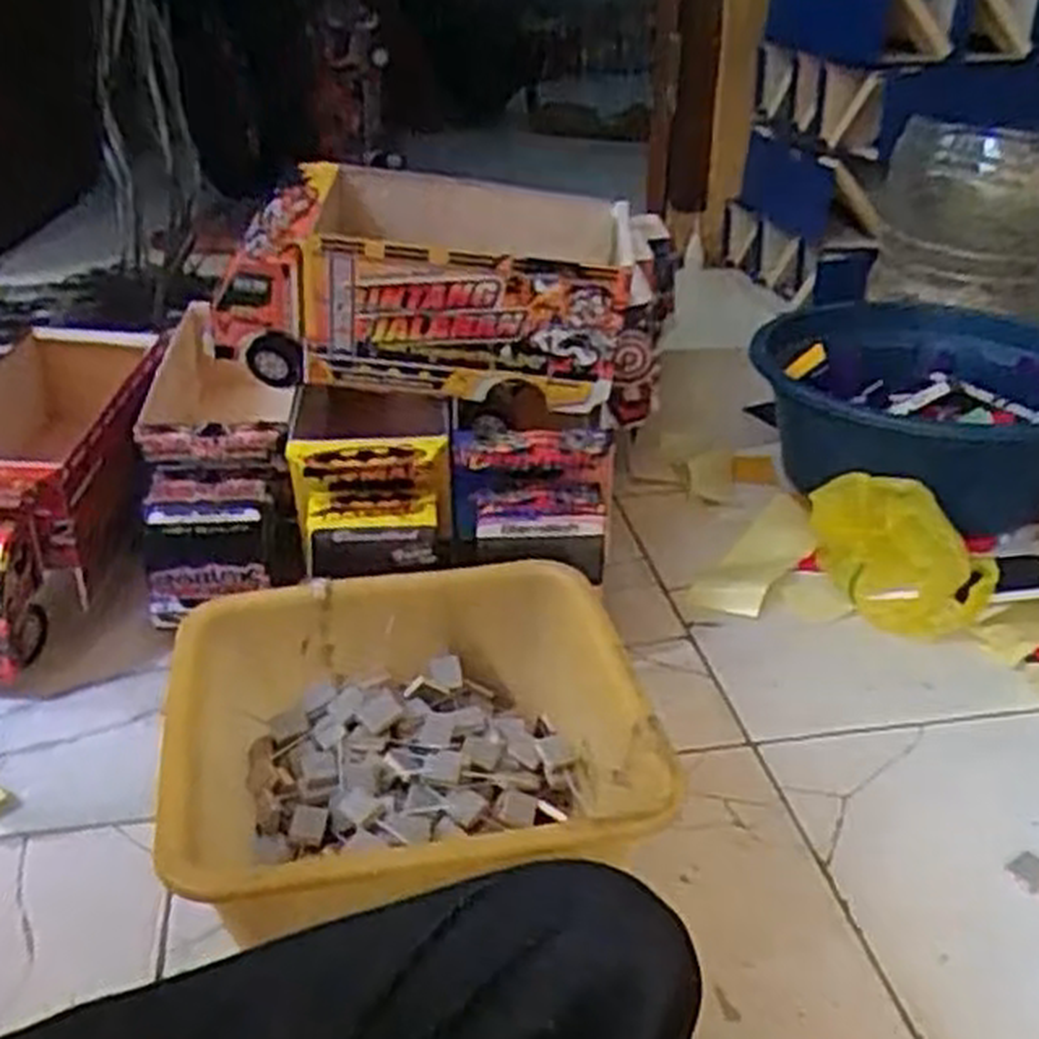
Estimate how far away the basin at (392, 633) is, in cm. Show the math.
Edges: (154, 863), (671, 744)
Actual span ≈ 32.5 cm
Span in pixels = √((671 - 154)² + (863 - 744)²) = 531 px
Focal length ≈ 1080 px
Depth = focal length × actual span / span in pixels = 1080 × 32.5 / 531 = 66.1 cm
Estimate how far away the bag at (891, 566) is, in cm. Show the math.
Edges: (828, 481), (967, 630)
Actual span ≈ 17.2 cm
Span in pixels = √((967 - 828)² + (630 - 481)²) = 204 px
Depth = focal length × actual span / span in pixels = 1080 × 17.2 / 204 = 91.1 cm
